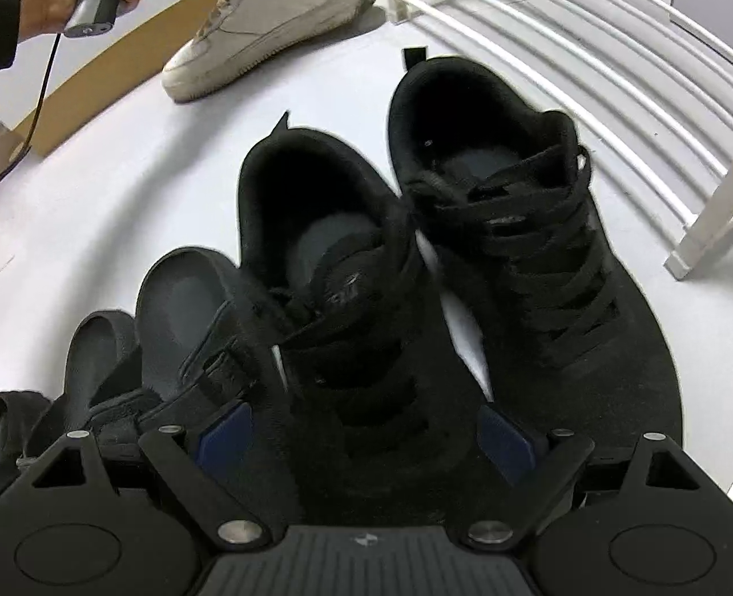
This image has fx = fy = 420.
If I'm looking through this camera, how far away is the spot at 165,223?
37.5cm

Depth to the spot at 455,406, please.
17.7cm

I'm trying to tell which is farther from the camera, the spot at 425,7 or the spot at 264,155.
the spot at 425,7

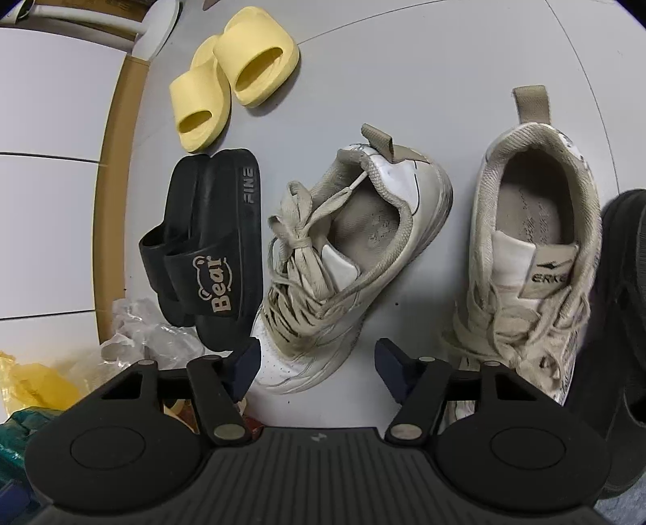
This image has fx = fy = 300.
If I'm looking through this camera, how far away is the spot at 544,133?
11.6cm

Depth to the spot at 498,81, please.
20.9cm

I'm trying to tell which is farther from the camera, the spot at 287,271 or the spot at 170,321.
the spot at 170,321

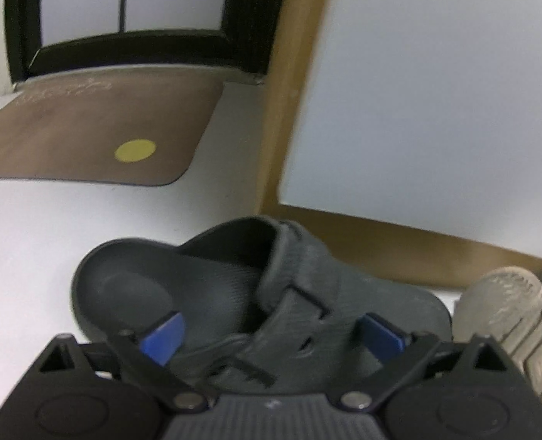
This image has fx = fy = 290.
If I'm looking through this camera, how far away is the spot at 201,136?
37.7cm

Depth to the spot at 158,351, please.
9.9cm

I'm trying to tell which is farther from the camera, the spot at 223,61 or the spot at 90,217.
the spot at 223,61

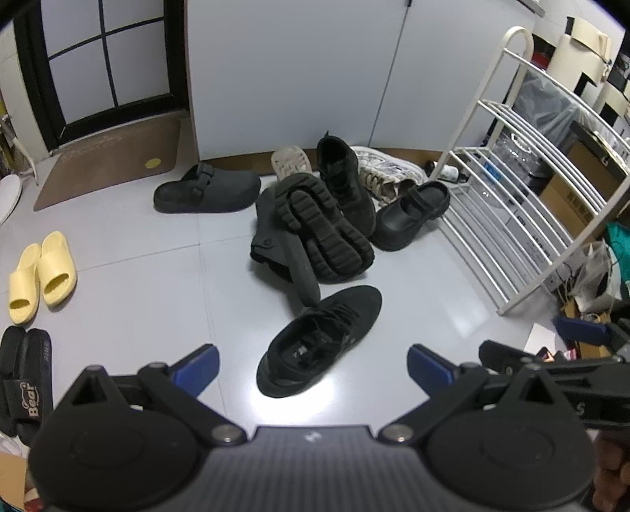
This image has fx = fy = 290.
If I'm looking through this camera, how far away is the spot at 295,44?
47.8cm

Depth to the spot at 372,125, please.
73.1cm

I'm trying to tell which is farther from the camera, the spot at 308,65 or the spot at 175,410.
the spot at 308,65

